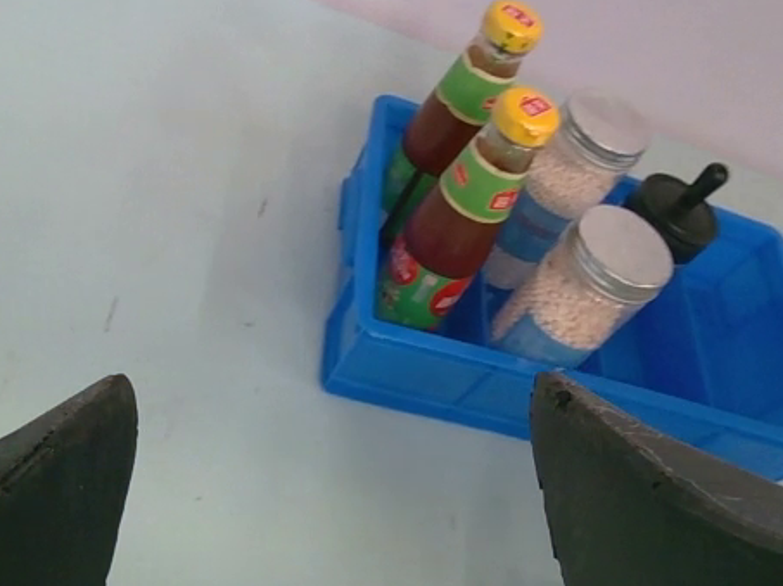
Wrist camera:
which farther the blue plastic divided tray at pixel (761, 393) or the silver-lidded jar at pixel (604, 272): The blue plastic divided tray
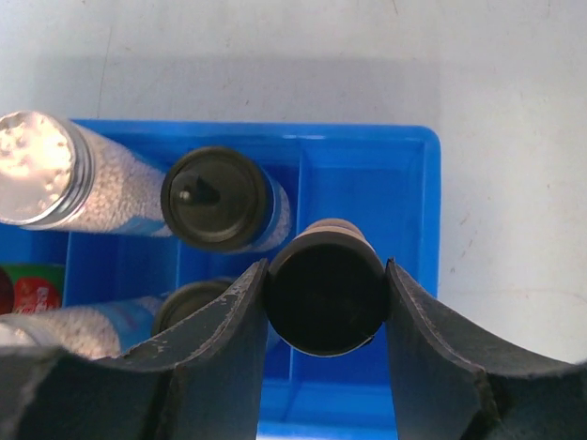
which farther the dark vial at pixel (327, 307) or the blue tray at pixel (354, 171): The blue tray
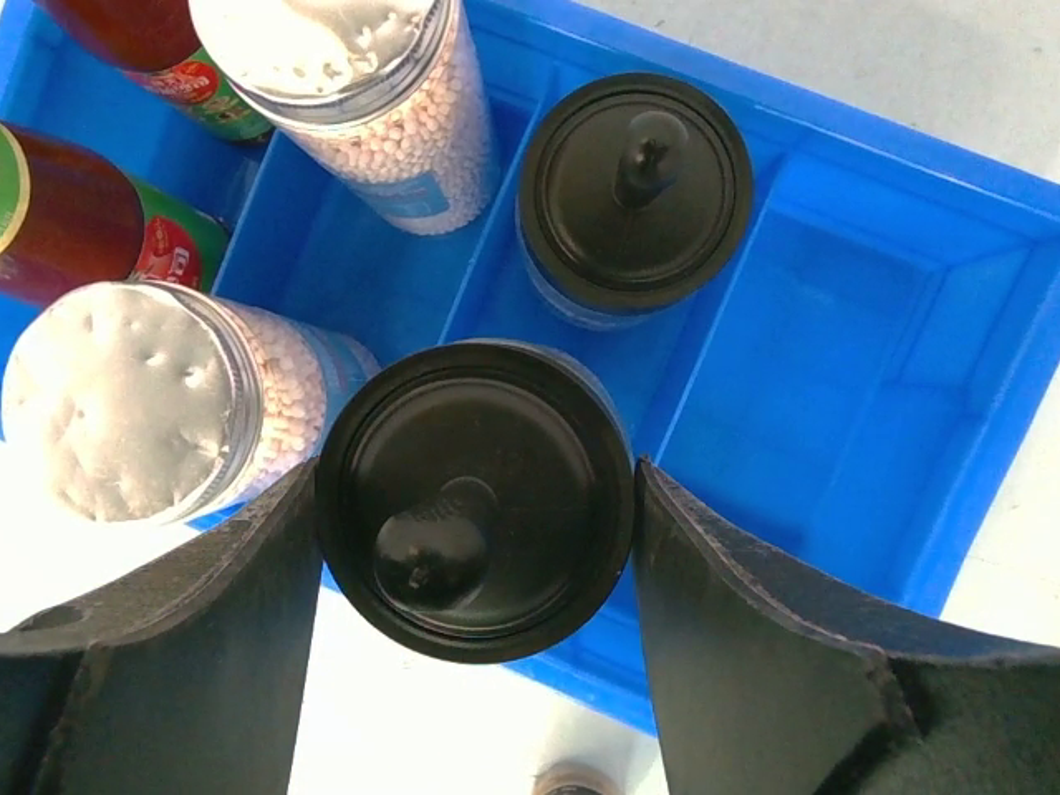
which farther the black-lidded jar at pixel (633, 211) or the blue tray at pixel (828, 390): The blue tray
